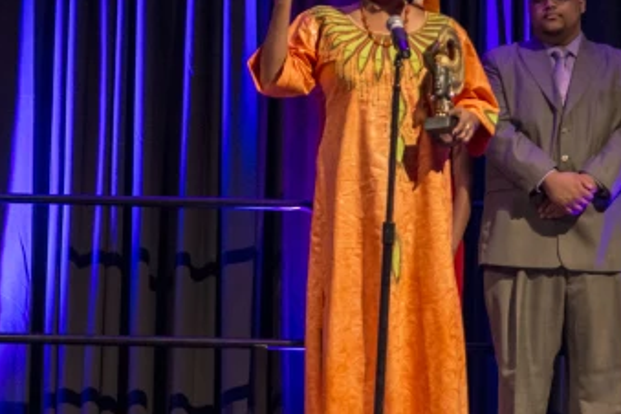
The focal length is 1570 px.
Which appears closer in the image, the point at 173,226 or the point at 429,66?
the point at 429,66

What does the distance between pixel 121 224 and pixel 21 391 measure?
0.64m

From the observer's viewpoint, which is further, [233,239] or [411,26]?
[233,239]

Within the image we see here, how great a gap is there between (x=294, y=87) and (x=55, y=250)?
5.29 feet

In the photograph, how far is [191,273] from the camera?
518 cm

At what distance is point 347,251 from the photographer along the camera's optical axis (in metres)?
3.72

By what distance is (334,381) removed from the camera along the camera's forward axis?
3.67 meters

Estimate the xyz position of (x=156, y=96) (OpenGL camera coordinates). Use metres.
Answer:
(-0.52, 0.37, -5.24)

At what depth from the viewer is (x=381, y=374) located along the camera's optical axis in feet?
11.3

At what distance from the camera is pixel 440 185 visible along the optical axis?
3.80 meters

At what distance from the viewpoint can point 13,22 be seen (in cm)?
519

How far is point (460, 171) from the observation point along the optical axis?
399cm

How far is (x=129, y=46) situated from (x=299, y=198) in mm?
770

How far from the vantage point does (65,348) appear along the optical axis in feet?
17.0

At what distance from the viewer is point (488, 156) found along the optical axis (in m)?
4.66

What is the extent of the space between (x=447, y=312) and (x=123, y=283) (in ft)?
5.78

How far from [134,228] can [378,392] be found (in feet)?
6.18

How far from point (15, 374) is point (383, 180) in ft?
6.27

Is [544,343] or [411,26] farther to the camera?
[544,343]

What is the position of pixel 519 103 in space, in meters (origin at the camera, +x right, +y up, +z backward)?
(0.62, 0.31, -4.72)

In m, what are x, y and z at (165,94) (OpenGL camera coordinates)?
(-0.49, 0.38, -5.25)
